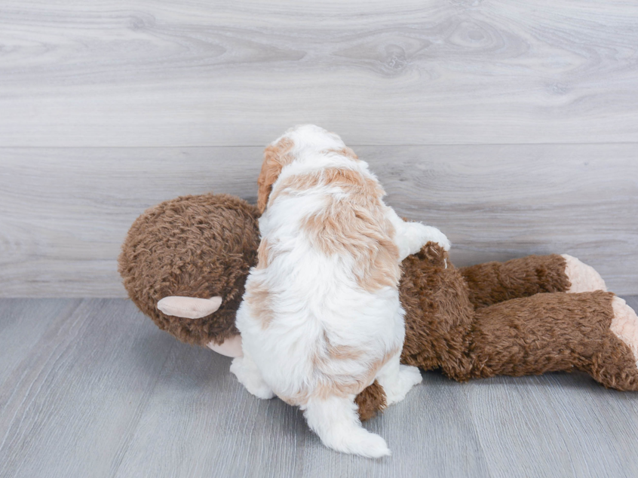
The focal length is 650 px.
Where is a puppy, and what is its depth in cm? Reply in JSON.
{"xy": [326, 288], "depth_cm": 58.2}
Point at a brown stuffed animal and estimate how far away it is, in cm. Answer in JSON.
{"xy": [431, 300], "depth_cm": 69.9}
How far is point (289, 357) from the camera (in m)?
0.587
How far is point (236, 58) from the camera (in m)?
0.747
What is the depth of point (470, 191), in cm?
80.9
